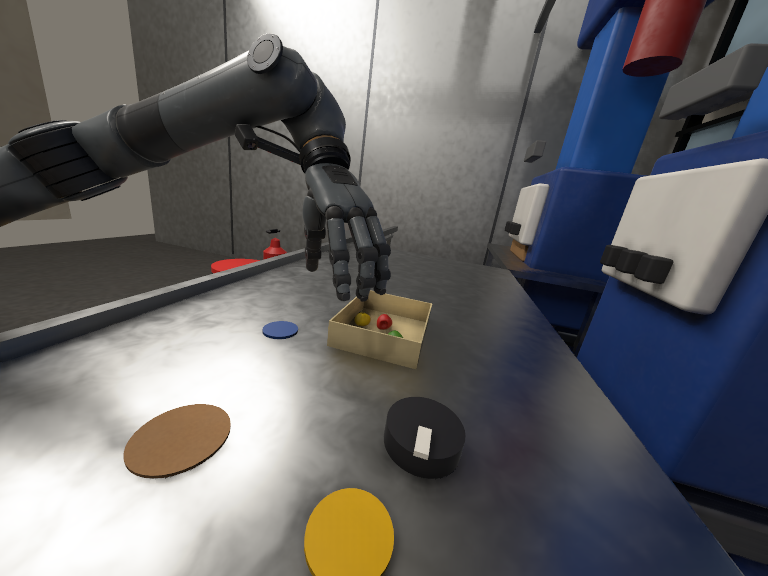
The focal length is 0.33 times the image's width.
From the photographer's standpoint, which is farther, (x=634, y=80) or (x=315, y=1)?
(x=315, y=1)

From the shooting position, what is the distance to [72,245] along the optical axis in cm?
361.1

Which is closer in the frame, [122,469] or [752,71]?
[122,469]

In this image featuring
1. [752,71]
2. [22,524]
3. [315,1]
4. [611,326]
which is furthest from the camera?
[315,1]

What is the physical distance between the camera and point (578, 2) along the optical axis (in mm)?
2446

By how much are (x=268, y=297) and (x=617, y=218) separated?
1975mm

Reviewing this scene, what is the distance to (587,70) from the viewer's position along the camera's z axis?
1.86 m

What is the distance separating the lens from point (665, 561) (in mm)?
272

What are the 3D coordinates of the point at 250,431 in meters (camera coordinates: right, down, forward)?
(-0.165, 0.177, 0.347)

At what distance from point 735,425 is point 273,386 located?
1.17m

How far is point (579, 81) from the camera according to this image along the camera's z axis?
2.59 meters

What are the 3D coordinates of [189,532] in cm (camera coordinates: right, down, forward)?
(-16.8, 21.1, 24.3)

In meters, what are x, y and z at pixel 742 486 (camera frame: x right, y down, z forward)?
(1.000, 0.553, 0.785)

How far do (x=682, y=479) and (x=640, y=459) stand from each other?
0.75 meters

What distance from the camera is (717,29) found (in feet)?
7.50

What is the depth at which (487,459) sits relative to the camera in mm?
355

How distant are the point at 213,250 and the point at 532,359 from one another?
4562 millimetres

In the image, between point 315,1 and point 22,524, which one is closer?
point 22,524

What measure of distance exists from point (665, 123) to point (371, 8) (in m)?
2.98

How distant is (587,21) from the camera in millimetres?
1848

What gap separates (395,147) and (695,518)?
11.022ft

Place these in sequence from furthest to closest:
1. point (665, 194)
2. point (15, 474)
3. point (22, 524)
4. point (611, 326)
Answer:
point (611, 326) > point (665, 194) > point (15, 474) > point (22, 524)

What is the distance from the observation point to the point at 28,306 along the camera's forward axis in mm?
2115
